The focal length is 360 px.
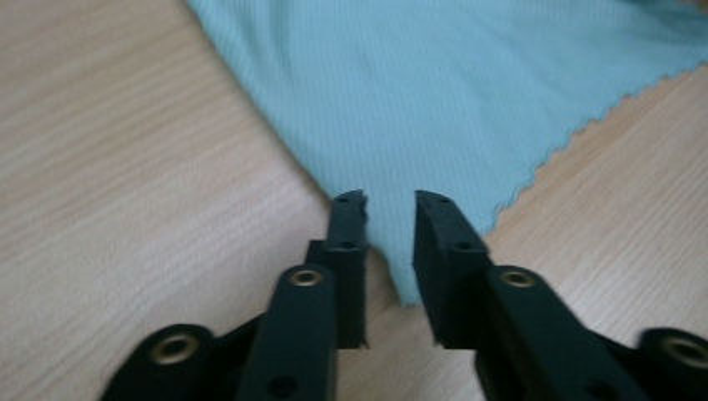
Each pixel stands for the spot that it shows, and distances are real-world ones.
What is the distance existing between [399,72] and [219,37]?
88mm

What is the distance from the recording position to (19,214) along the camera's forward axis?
0.426ft

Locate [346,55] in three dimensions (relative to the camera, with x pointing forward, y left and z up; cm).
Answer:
(17.5, 0.4, 7.0)

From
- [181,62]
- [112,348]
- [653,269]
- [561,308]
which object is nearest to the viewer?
[561,308]

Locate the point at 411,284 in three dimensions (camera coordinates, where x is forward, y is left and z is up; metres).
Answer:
(0.130, -0.020, -0.030)

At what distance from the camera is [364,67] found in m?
0.172

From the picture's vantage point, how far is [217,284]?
0.125 m

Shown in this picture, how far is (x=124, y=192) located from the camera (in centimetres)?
13.6

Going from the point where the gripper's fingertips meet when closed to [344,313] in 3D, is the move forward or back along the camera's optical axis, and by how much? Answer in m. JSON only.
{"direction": "back", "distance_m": 0.035}

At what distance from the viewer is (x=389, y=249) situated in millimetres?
135

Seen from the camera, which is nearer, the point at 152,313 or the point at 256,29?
the point at 152,313

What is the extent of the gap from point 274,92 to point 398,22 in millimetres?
77

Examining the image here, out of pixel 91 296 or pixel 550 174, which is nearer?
pixel 91 296

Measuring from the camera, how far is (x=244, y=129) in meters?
0.153

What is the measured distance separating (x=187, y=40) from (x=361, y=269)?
15.3 centimetres

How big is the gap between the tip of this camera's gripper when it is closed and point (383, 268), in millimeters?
25

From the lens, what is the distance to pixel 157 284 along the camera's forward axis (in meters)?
0.123

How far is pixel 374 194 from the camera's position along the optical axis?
0.473ft

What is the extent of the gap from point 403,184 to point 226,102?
0.085 meters

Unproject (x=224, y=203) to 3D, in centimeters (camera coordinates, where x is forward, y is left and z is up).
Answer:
(13.8, 4.9, -0.1)

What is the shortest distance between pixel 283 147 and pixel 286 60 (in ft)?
0.159

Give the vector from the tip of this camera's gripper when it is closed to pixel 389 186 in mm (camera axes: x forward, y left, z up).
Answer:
(32, -5, 13)

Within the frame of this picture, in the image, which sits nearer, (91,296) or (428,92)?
(91,296)

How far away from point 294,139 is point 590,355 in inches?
4.97

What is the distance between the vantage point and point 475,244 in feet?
0.249

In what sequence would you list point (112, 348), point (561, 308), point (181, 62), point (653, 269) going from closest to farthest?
point (561, 308) → point (112, 348) → point (653, 269) → point (181, 62)

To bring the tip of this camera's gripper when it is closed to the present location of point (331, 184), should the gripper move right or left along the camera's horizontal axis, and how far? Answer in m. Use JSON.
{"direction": "left", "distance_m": 0.019}
